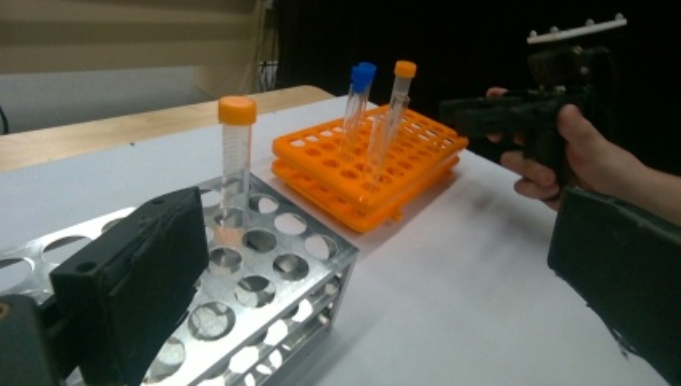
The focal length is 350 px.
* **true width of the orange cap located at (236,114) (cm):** 2.0
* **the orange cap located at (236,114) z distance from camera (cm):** 18.8
